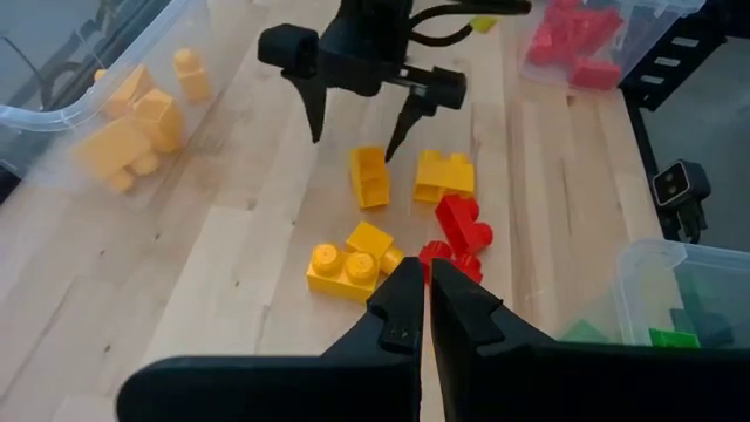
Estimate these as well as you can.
- the red block located at (457,211) real-world length: 6.8 centimeters
- breadth of the red block located at (457,211): 4.2 centimeters
- farther from viewpoint the red block located at (457,211) vs the green block located at (581,333): the red block
- spatial distance the red block located at (457,211) to the green block located at (581,333): 15.9 centimeters
